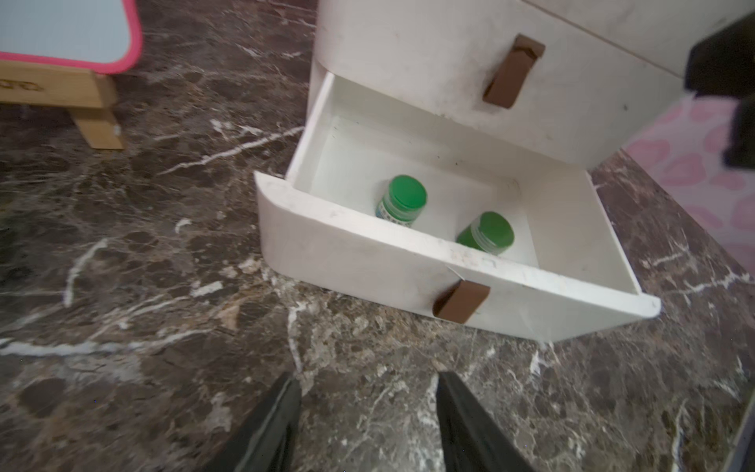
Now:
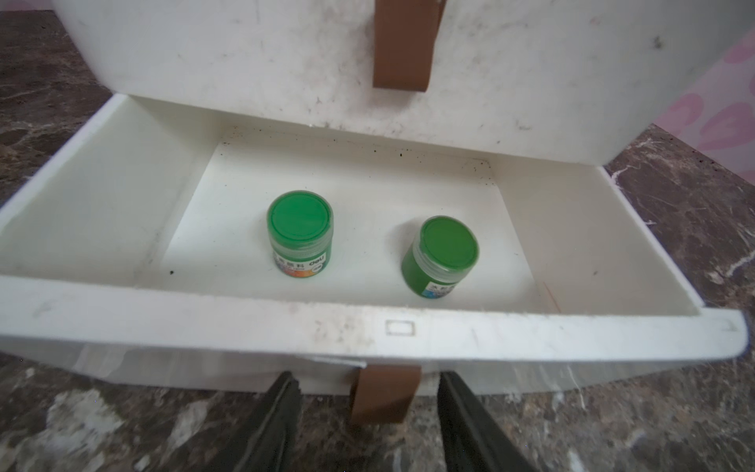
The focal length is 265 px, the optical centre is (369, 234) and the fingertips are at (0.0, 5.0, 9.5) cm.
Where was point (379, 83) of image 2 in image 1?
[487, 100]
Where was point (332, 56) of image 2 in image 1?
[464, 80]
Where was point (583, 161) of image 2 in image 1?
[577, 163]
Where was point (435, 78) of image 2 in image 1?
[516, 102]
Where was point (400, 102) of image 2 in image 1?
[489, 111]
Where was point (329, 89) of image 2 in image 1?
[454, 96]
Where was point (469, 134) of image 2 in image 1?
[519, 136]
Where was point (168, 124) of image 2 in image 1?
[336, 97]
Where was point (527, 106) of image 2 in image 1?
[554, 125]
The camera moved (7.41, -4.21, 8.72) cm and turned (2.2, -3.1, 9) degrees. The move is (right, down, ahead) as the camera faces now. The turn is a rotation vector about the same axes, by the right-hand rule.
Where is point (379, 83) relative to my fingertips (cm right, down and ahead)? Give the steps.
In image 1: (487, 100)
Lens distortion: small
Without the rotation = (487, 100) rotated by (-2.2, 3.1, -9) degrees = (480, 92)
Parallax in x = 480 − 379 = 101 px
Pixels from centre = 480 − 369 = 111 px
Depth = (focal length × move right − pixels from centre × move ahead) ÷ parallax = (265 × 7.41 − 111 × 8.72) ÷ 101 = (1963.65 − 967.92) ÷ 101 = 995.73 ÷ 101 = 9.9 cm
Right of the camera ≈ 0.4 cm
Down from the camera ≈ -5.3 cm
Offset = (right, down, depth) − fingertips = (0.4, -5.3, 9.9) − (0.0, 5.0, 9.5) = (0.4, -10.3, 0.4) cm
Between the fingers? no
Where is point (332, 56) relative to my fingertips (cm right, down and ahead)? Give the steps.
In image 1: (464, 80)
Lens distortion: small
Without the rotation = (464, 80) rotated by (-2.2, 3.1, -9) degrees = (453, 77)
Parallax in x = 453 − 332 = 121 px
Pixels from centre = 453 − 369 = 84 px
Depth = (focal length × move right − pixels from centre × move ahead) ÷ parallax = (265 × 7.41 − 84 × 8.72) ÷ 121 = (1963.65 − 732.48) ÷ 121 = 1231.17 ÷ 121 = 10.2 cm
Right of the camera ≈ -1.4 cm
Down from the camera ≈ -6.5 cm
Offset = (right, down, depth) − fingertips = (-1.4, -6.5, 10.2) − (0.0, 5.0, 9.5) = (-1.4, -11.5, 0.7) cm
Between the fingers? no
